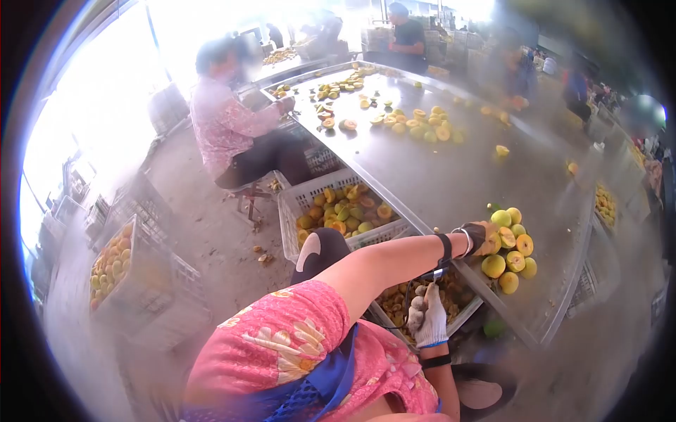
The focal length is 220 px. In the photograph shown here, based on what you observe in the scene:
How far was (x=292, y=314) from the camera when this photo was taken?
0.570 ft

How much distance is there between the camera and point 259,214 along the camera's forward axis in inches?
46.09

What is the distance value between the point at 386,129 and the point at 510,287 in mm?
785

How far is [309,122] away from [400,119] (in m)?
0.481

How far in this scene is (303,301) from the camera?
198 millimetres

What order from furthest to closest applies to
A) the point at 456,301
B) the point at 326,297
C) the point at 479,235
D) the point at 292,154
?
1. the point at 292,154
2. the point at 456,301
3. the point at 479,235
4. the point at 326,297

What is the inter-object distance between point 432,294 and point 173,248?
1466 millimetres

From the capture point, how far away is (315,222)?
992 mm

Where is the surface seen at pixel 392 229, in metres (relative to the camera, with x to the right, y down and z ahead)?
(0.161, 0.073, 0.771)

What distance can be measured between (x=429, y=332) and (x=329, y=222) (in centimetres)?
57.2

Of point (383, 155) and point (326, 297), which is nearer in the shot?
point (326, 297)

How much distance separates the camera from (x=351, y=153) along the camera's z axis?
820 mm

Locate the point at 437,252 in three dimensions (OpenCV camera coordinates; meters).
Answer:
(0.170, 0.082, 0.383)

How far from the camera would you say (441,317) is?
1.218 ft

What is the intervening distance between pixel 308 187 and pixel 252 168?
279 mm

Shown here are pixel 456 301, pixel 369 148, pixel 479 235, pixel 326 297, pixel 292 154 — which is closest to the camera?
pixel 326 297

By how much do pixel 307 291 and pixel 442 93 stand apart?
156.5 cm

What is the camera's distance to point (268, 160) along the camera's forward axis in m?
0.937

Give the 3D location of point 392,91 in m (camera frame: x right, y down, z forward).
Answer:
(0.293, -0.784, 1.254)

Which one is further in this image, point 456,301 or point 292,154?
point 292,154

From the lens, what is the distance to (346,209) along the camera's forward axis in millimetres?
826

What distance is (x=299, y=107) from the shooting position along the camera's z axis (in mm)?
1185

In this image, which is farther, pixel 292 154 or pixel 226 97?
pixel 292 154
